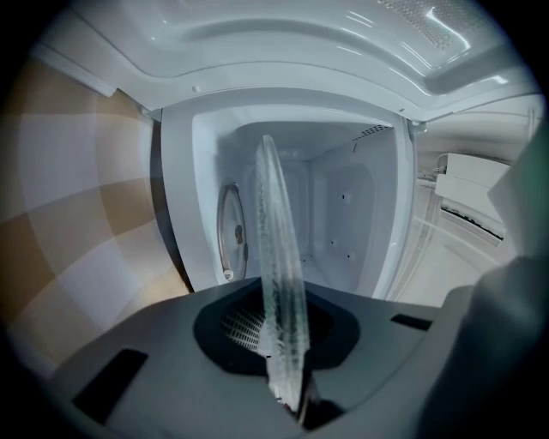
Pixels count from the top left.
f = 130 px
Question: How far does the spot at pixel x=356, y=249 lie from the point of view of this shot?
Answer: It's about 7.4 inches away.

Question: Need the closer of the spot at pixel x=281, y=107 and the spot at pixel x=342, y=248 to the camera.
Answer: That's the spot at pixel x=281, y=107.

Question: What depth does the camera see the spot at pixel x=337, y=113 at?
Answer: Maybe 3.2 inches.

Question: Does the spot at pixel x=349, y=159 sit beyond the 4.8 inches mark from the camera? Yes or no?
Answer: yes

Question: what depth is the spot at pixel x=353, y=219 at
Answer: Estimated at 7.7 inches.

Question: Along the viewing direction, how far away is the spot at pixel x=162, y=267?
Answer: Somewhere near 3.1 inches.

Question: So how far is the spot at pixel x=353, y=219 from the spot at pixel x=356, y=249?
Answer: roughly 2.0 inches

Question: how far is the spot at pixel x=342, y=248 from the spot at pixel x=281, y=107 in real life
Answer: Somewhere around 10.0 inches.

